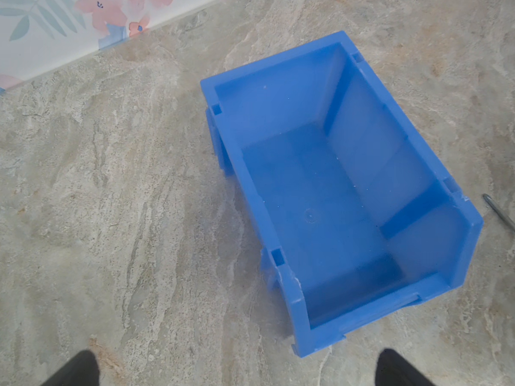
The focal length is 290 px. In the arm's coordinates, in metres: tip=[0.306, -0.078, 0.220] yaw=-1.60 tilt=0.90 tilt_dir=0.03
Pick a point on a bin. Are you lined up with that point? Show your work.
Bin: pixel (379, 145)
Spot straight below the gripper: (251, 349)
Offset right in the image ≈ 0.130 m
Offset up in the image ≈ 0.163 m
Image right, in the arm's axes = (cos(yaw), sin(yaw)) = (cos(-1.60), sin(-1.60)) = (-0.029, -1.000)
Image up, in the arm's axes = (-sin(yaw), cos(yaw)) = (1.000, -0.029)
Move = offset right × image right + offset up × image up = 0.130 × (-0.029, -1.000) + 0.163 × (1.000, -0.029) = (0.159, -0.135) m
Target = tip + move = (0.306, -0.078) + (0.159, -0.135) = (0.465, -0.213) m
Distance to move = √(0.159² + (-0.135)²) = 0.209 m
Lined up (within 0.02 m)? 0.209 ≥ 0.02, so no
